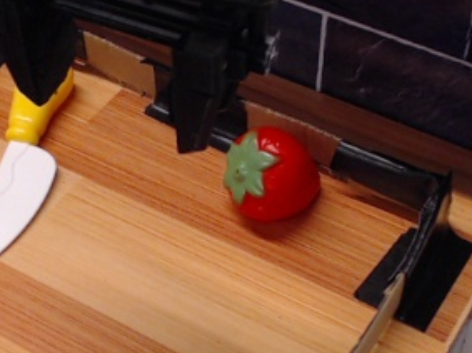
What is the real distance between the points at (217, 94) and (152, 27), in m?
0.028
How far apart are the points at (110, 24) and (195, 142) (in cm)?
4.5
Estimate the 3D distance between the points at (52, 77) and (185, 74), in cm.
6.7
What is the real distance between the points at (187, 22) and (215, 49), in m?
0.017
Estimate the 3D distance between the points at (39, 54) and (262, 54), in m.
0.080
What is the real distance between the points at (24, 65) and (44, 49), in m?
0.010
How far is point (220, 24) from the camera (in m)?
0.284
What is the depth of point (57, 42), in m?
0.337
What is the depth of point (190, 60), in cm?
28.7
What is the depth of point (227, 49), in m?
0.287
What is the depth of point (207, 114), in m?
0.303
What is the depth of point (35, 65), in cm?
32.7
